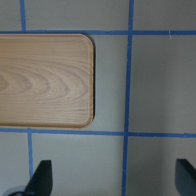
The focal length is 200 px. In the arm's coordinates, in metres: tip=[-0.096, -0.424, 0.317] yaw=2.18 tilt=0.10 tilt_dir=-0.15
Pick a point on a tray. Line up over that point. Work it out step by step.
Tray: at (30, 80)
Going straight down, the gripper lands at: (111, 91)
Error right in the image ≈ -0.193 m
Error up in the image ≈ 0.029 m
Image right, in the arm's axes = (cos(yaw), sin(yaw)) = (cos(2.18), sin(2.18)) = (-0.572, 0.820)
Image up, in the arm's axes = (-sin(yaw), cos(yaw)) = (-0.820, -0.572)
Move = error right × image right + error up × image up = -0.193 × (-0.572, 0.820) + 0.029 × (-0.820, -0.572) = (0.087, -0.175) m
Target = tip + move = (-0.096, -0.424) + (0.087, -0.175) = (-0.009, -0.599) m
Distance to move = √(0.087² + (-0.175)²) = 0.195 m
Already lined up (within 0.02 m)? 0.195 ≥ 0.02, so no
